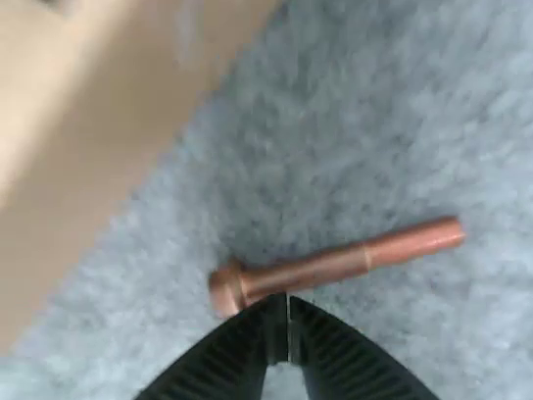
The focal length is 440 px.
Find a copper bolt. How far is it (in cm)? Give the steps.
Pixel: (339, 263)
Opposite edges: (210, 294), (456, 217)
Size in the image = √((456 - 210)² + (294 - 217)²) = 258 px
True size ≈ 7.9 cm
Depth = focal length × true size / size in the image = 440 × 7.9 / 258 = 13.5 cm
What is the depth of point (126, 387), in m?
0.147
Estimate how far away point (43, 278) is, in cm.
12.1
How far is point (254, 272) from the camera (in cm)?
13.8
